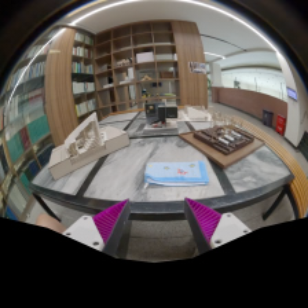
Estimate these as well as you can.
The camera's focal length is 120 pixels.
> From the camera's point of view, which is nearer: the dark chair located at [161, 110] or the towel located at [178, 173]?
the towel
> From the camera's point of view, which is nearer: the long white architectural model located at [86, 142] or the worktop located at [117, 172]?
the worktop
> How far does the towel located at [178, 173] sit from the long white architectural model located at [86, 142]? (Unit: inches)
22.4 in
